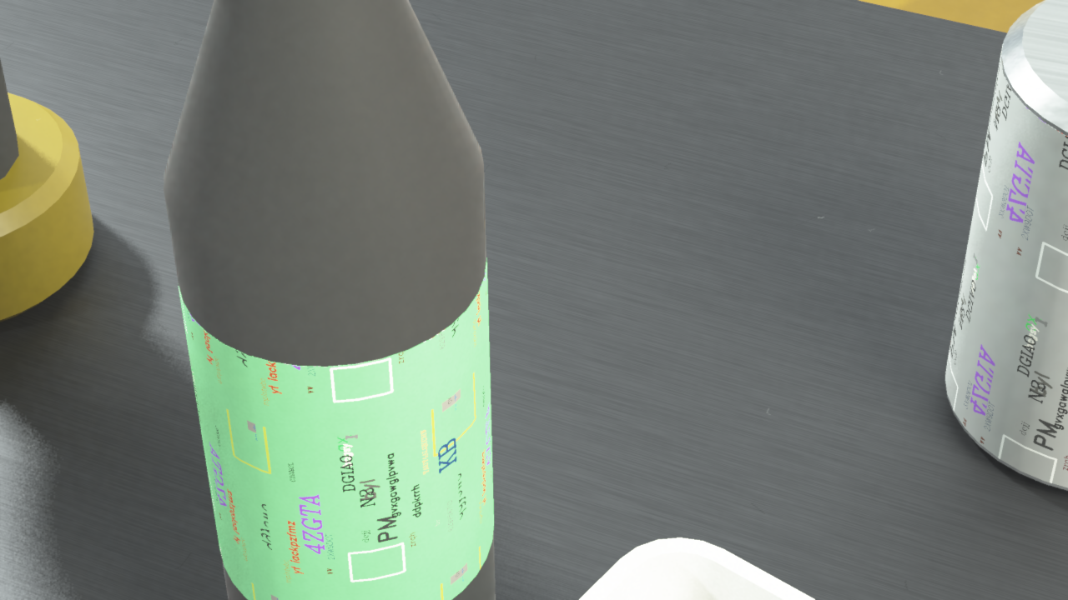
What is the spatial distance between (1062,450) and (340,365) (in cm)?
20.6

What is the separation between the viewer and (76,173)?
0.553m

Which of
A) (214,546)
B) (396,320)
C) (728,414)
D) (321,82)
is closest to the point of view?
(321,82)

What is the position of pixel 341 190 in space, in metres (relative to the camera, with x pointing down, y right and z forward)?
(-0.019, -0.034, 0.347)

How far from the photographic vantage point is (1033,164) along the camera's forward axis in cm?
45.0

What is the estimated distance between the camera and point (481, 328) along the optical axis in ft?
1.279

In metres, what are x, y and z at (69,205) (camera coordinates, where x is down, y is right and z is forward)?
(-0.026, -0.128, 0.551)

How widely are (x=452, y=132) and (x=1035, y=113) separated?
15.1cm

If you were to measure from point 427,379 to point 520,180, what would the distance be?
0.753 ft

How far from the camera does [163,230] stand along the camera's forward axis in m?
0.583

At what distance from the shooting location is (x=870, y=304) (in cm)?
55.6

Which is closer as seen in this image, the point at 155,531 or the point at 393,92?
the point at 393,92

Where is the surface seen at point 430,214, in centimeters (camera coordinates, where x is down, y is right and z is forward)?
(-1.5, -1.9, 35.7)

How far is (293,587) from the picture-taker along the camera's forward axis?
1.340 feet

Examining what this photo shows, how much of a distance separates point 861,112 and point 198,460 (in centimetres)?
24.4

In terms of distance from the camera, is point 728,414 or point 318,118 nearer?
point 318,118

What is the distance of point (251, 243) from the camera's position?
0.352m

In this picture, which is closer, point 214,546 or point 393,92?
point 393,92

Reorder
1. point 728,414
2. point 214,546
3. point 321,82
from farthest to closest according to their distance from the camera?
1. point 728,414
2. point 214,546
3. point 321,82

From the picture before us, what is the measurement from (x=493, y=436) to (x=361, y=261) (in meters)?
0.171

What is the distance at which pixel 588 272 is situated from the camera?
0.567m

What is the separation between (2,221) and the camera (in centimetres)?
53.2

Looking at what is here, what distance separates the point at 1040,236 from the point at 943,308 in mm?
99
